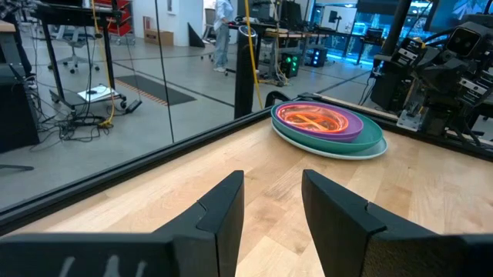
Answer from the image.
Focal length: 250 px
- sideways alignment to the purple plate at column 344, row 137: Right by 17.9 centimeters.
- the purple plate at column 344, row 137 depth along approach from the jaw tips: 37.1 centimeters.
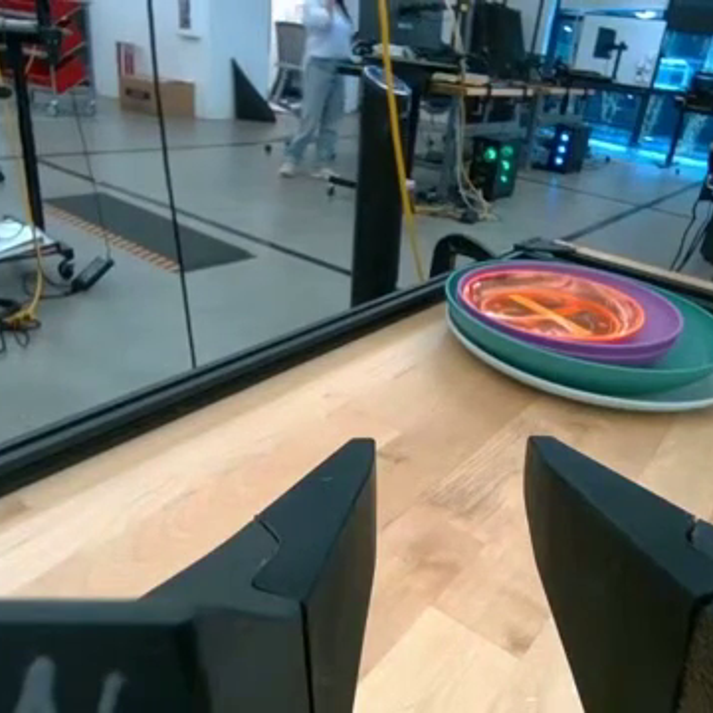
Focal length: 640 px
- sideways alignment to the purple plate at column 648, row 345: Right by 19.1 centimeters.
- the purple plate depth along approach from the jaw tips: 37.7 centimeters.
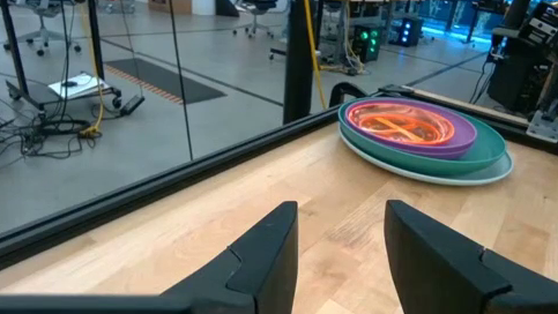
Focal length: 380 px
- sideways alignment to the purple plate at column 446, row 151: Right by 17.6 centimeters.
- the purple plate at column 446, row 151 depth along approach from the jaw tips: 37.0 centimeters.
